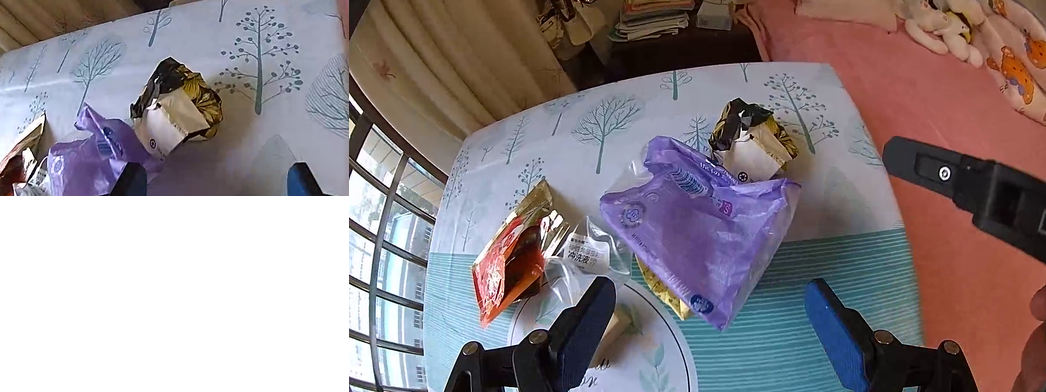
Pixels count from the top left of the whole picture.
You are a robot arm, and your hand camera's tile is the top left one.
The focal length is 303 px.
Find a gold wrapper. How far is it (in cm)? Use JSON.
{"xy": [177, 112], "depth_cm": 23.3}
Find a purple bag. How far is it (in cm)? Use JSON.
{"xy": [83, 171], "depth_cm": 22.2}
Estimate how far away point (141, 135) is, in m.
0.235
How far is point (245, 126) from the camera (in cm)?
25.6
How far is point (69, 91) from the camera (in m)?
0.379
